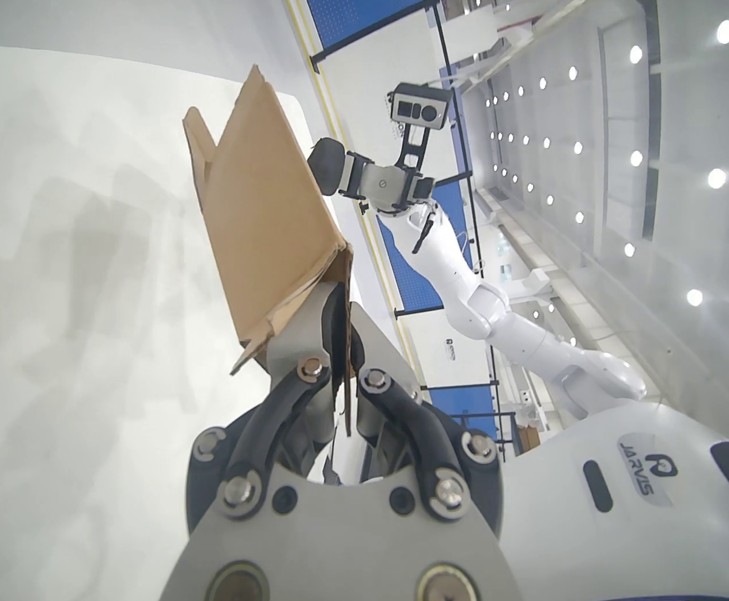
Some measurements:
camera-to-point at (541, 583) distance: 33.7 centimetres
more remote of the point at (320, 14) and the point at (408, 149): The point at (320, 14)
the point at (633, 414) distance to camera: 39.8 centimetres
